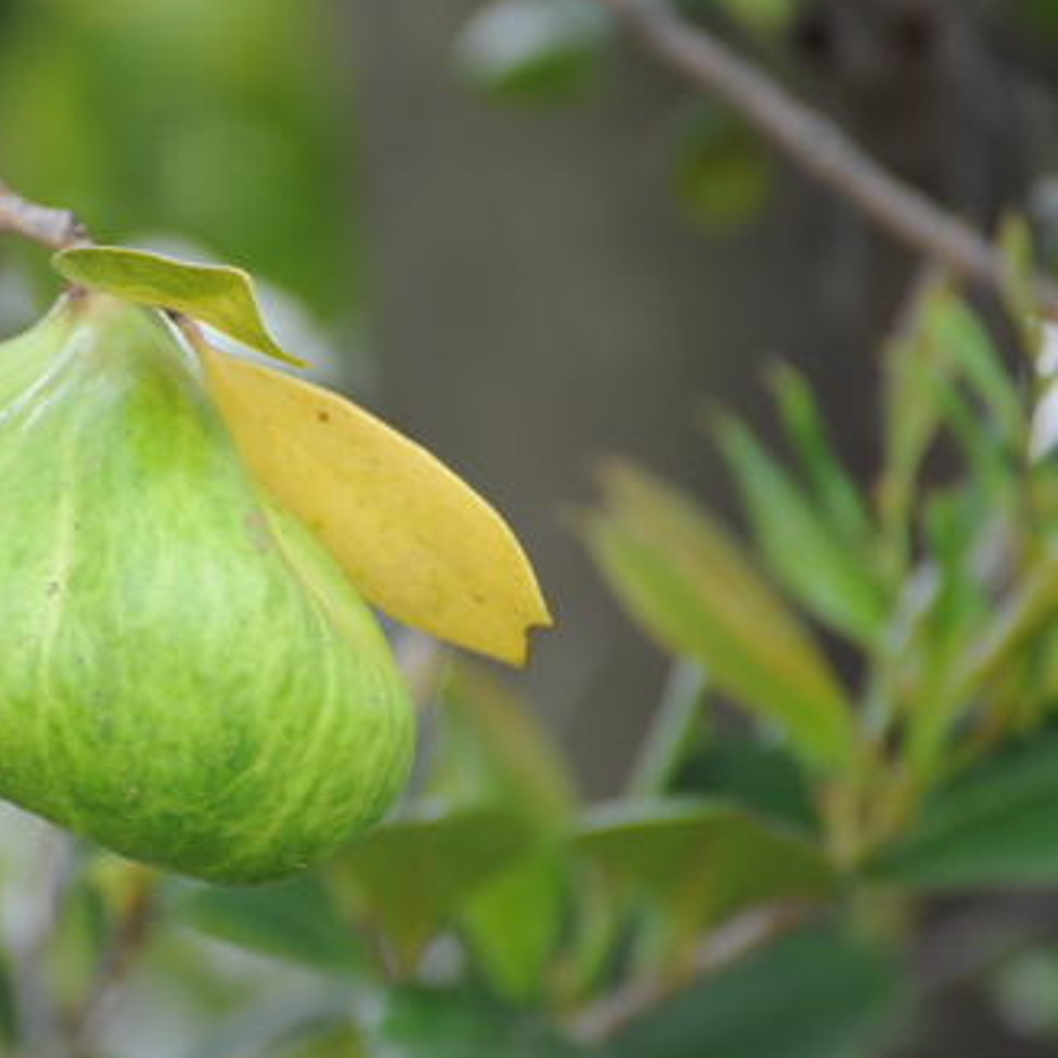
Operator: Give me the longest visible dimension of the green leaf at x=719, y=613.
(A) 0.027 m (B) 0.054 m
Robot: (B) 0.054 m
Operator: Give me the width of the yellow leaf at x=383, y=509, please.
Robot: 0.015 m
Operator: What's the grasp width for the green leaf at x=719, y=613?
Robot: 0.016 m
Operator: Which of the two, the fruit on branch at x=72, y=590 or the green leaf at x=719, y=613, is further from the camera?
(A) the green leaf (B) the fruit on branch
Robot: (A) the green leaf
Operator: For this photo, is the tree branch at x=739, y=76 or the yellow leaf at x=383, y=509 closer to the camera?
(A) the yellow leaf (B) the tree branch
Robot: (A) the yellow leaf
